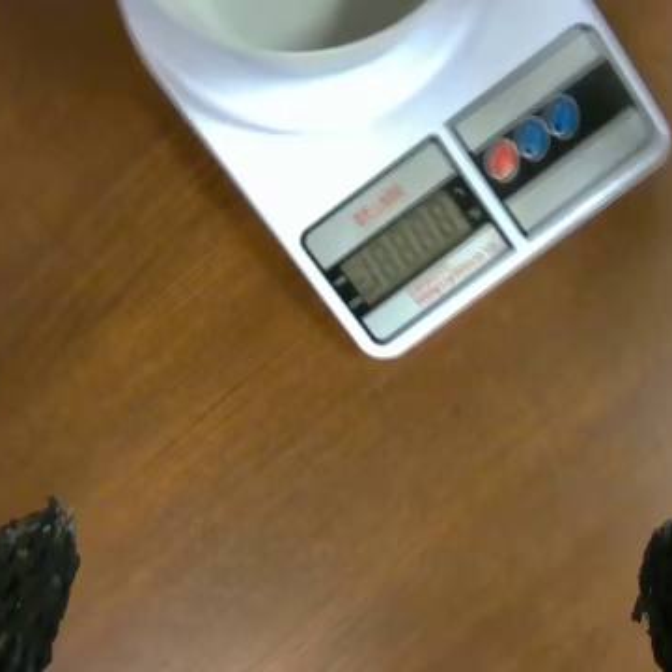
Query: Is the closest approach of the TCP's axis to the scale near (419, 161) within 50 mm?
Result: yes
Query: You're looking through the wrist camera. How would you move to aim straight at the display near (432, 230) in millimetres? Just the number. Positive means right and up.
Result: 26, 3
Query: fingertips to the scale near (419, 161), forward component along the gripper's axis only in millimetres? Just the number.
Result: 175
